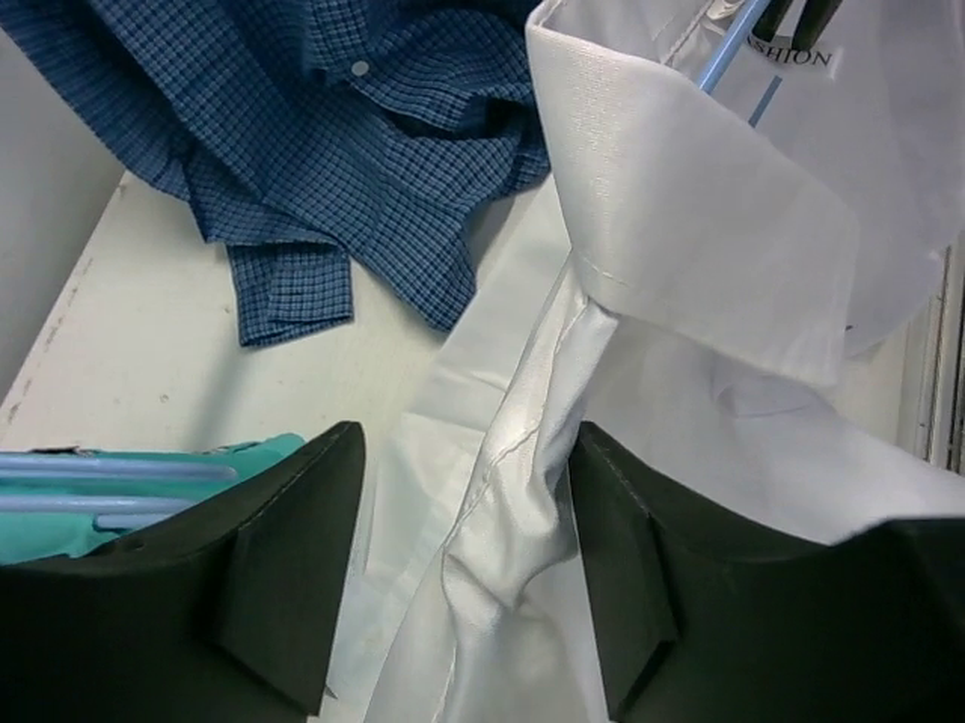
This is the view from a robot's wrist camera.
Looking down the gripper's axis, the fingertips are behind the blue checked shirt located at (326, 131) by 388 millimeters.
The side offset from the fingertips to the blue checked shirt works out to 129 millimeters to the left.
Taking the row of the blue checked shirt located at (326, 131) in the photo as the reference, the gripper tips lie below it.
